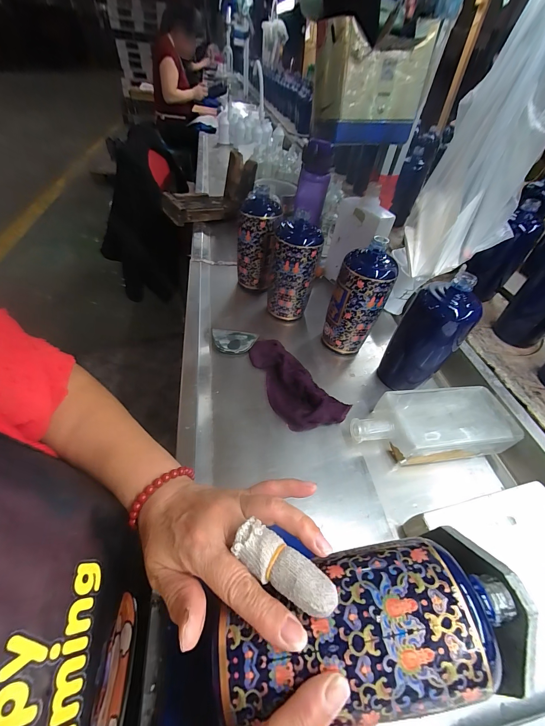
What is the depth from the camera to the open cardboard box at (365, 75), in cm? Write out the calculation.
Edge pixels: (351, 16), (351, 145)
Physical span parallel to the image plane ≈ 21.3 cm
Span in the image = 145 − 16 = 129 px
Focal length ≈ 290 px
Distance from the camera = focal length × physical span / span in the image = 290 × 21.3 / 129 = 47.9 cm
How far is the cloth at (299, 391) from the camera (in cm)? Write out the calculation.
Edge pixels: (252, 345), (339, 423)
Physical span parallel to the image plane ≈ 18.3 cm
Span in the image = √((339 − 252)² + (423 − 345)²) = 117 px
Distance from the camera = focal length × physical span / span in the image = 290 × 18.3 / 117 = 45.4 cm
